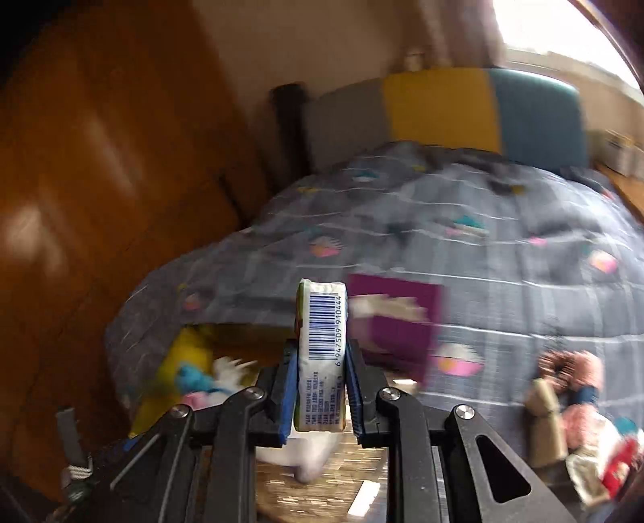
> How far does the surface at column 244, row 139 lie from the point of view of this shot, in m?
1.221 m
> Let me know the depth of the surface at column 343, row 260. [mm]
506 mm
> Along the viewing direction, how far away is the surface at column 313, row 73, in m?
0.871 m
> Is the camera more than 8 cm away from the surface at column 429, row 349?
yes
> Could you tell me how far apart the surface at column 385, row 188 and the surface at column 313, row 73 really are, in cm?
81.3 cm
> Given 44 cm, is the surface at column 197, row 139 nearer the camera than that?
no
